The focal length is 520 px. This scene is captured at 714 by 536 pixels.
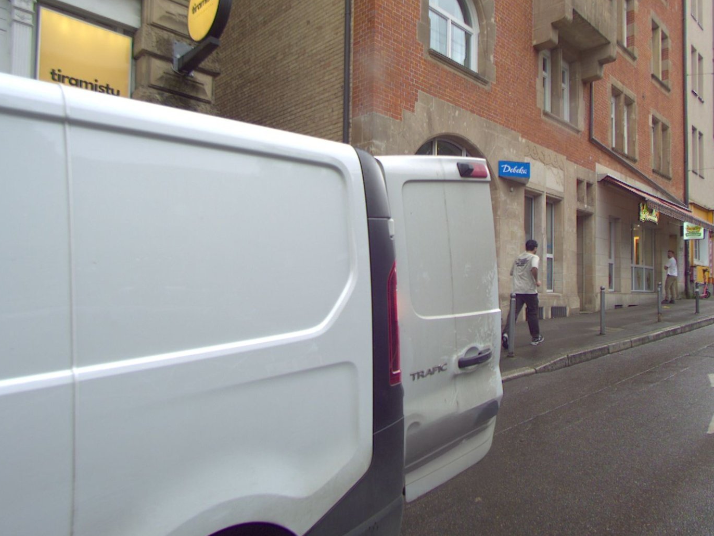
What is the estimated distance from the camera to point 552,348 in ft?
26.8

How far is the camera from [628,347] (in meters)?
9.28

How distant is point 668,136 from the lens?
66.2 ft

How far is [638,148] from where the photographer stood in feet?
57.2

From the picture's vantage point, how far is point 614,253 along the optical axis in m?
16.5

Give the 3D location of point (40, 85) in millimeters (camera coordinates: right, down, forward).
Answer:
(-777, -430, 1254)

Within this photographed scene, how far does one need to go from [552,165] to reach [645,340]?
496 centimetres

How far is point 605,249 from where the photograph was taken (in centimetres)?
1534

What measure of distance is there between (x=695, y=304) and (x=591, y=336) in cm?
1054

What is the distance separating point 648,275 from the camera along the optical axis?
61.0ft

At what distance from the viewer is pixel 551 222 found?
13777 millimetres

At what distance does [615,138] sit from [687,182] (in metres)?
6.90

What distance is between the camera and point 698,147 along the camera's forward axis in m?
23.0

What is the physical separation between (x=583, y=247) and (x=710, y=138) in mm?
14076

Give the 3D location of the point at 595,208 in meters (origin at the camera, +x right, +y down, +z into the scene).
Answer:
(6.83, -1.64, 14.84)

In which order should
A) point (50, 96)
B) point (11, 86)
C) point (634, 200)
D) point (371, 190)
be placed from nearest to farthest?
point (50, 96) → point (11, 86) → point (371, 190) → point (634, 200)

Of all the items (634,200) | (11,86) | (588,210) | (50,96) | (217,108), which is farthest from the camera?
(634,200)

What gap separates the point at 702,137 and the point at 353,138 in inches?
1054

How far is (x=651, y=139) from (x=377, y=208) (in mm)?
19756

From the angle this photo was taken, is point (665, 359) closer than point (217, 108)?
No

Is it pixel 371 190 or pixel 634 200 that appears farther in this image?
pixel 634 200

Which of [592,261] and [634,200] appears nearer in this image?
[592,261]

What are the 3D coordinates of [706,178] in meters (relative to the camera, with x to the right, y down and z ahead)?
(15.73, -3.89, 23.40)
